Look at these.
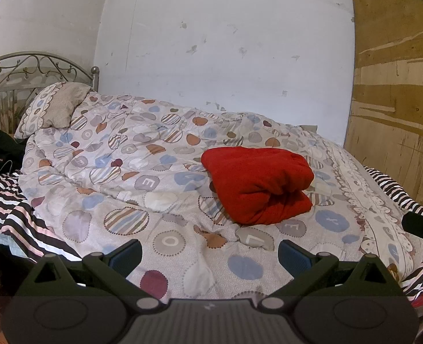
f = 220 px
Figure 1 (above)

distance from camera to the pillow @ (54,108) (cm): 69.8
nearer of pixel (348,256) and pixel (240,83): pixel (348,256)
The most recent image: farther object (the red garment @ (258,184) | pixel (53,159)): pixel (53,159)
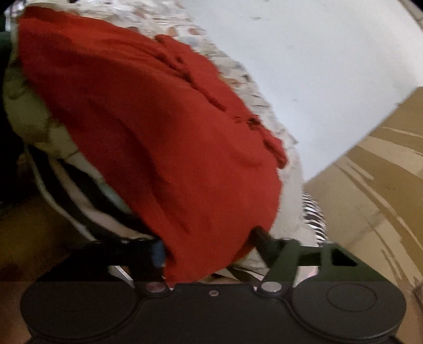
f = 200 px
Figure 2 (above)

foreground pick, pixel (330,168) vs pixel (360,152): pixel (360,152)
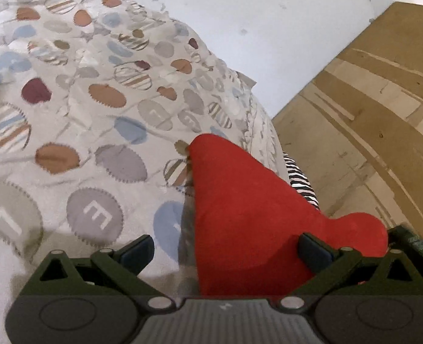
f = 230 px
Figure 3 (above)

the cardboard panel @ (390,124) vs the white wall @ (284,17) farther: white wall
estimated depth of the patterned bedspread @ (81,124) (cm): 22.6
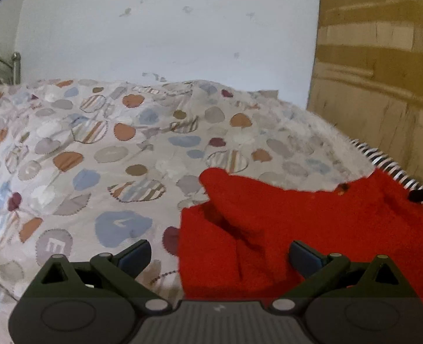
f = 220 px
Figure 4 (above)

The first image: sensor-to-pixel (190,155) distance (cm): 62.3
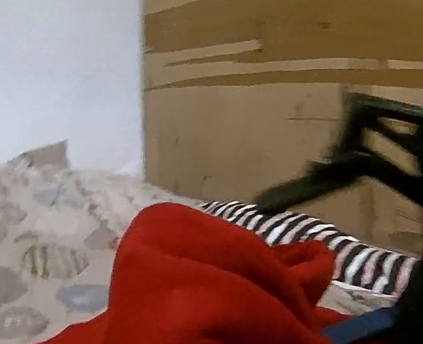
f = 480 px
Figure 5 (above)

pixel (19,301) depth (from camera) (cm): 43.4
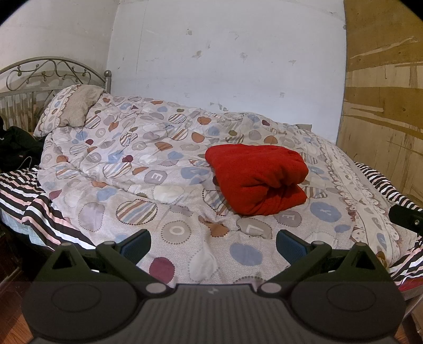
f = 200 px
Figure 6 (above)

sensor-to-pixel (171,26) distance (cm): 134.3
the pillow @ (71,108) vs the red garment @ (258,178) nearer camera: red garment
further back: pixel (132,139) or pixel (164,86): pixel (164,86)
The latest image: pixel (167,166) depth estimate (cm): 50.3
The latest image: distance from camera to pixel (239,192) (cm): 33.0
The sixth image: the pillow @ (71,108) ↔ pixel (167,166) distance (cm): 63.7
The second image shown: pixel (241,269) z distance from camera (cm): 16.7
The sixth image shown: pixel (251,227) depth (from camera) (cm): 32.4
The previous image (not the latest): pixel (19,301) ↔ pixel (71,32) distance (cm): 128.1
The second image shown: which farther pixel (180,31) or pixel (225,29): pixel (225,29)
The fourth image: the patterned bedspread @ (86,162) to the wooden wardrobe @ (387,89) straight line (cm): 123.0
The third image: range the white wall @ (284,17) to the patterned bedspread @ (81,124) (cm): 151.1
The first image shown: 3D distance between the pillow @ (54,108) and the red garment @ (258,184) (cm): 88.3
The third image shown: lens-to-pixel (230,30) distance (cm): 125.1
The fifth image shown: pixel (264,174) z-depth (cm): 121.1
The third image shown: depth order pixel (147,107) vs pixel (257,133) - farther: pixel (257,133)
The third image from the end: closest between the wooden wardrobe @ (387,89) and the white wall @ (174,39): wooden wardrobe
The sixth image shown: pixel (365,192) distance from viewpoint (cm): 45.2
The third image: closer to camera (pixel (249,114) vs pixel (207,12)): pixel (249,114)
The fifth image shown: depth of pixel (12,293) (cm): 44.6
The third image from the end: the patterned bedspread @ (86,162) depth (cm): 34.4
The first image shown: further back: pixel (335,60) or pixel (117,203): pixel (335,60)
